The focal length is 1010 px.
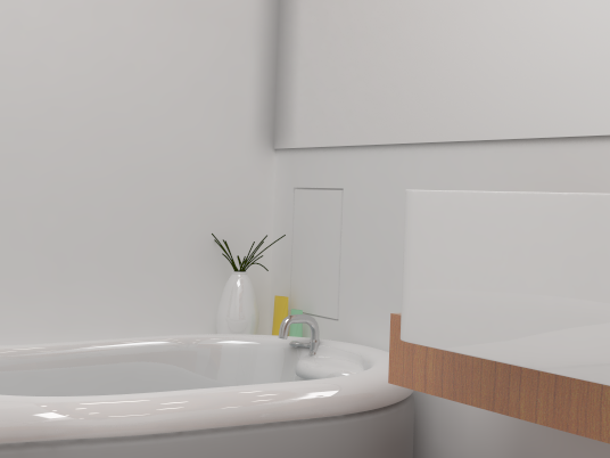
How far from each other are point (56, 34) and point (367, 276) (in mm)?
962

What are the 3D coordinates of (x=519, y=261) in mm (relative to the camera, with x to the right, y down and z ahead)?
(269, 41, 1254)

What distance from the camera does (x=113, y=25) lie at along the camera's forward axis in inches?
102

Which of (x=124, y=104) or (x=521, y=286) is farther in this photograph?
(x=124, y=104)

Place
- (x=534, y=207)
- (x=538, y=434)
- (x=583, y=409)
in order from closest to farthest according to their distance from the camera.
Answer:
(x=534, y=207), (x=583, y=409), (x=538, y=434)

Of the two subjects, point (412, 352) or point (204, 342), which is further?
point (204, 342)

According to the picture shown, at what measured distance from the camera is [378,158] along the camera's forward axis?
2435 mm

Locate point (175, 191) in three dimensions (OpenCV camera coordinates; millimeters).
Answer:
(-338, -99, 2694)

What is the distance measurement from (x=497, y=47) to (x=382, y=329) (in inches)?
29.1

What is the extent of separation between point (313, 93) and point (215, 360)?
0.74 m

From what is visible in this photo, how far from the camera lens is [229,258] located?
2.69m

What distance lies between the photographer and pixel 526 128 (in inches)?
78.5

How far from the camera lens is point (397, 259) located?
2.37m

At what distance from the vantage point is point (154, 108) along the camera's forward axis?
2.65 m

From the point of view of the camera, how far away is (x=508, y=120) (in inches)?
80.3

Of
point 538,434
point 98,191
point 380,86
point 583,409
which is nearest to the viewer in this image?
point 583,409

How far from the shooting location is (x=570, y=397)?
143cm

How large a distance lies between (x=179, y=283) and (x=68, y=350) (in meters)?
0.46

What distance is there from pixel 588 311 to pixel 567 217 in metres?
0.12

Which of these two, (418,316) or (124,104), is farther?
(124,104)

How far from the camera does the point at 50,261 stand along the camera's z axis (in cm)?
253

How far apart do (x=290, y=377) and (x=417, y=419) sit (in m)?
0.33

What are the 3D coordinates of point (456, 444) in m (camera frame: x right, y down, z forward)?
(0.33, 0.46, 2.18)
